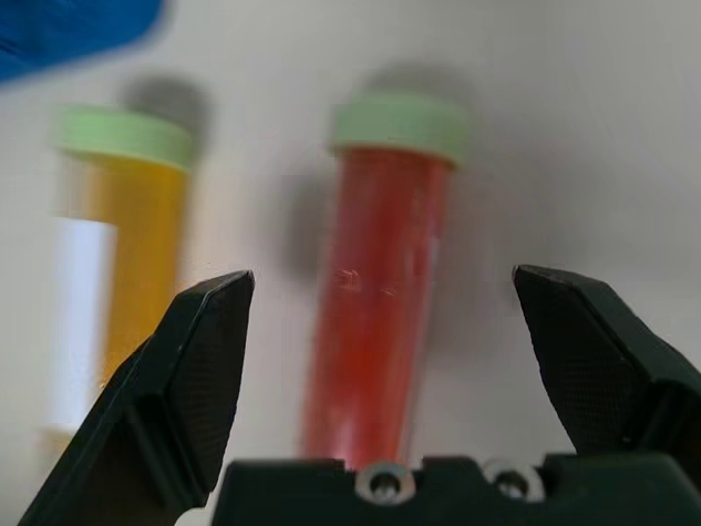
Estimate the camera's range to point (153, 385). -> 6.1 cm
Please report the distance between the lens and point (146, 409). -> 6.1 cm
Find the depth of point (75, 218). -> 12.0 cm
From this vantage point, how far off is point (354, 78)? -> 12.1 cm
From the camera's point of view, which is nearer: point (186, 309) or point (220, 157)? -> Point (186, 309)
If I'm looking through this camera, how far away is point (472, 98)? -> 11.6 cm
